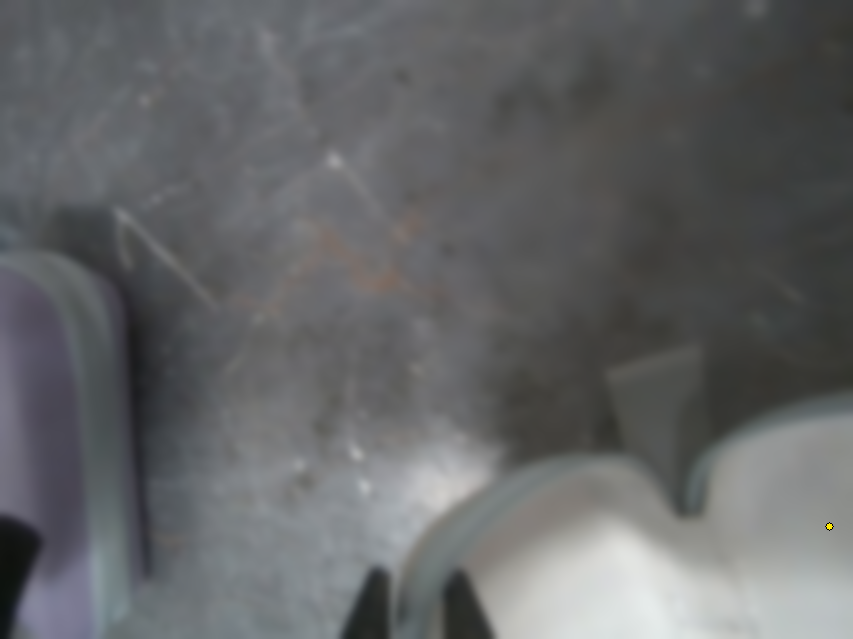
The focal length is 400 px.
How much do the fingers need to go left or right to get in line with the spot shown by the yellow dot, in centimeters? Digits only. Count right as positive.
9.6

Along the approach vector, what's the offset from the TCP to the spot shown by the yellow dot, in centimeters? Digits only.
0.6

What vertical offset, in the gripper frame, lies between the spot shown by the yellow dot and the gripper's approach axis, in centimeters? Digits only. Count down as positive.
-1.2

